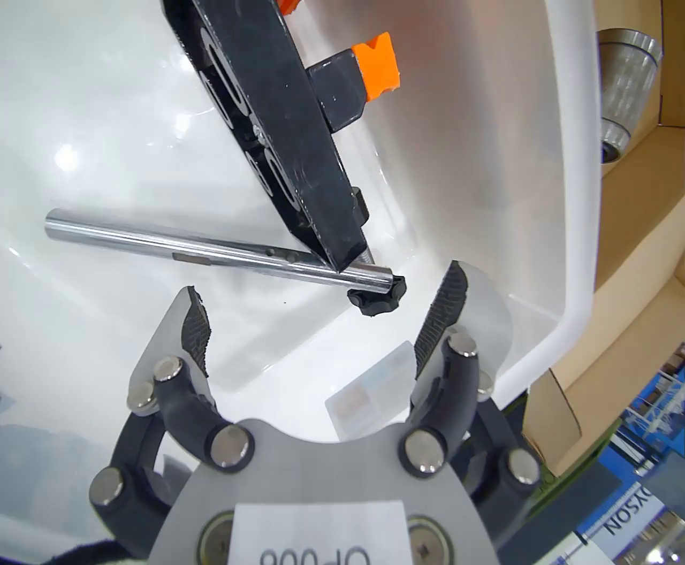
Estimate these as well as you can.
What's the distance to pixel column 252, row 330 from the camera position? In mm, please.
~165 mm.
What's the distance to pixel column 186, row 180 from the camera position? In mm, please.
~121 mm.
What's the distance to pixel column 549, row 395 from the camera position? In mm, please.
~186 mm.
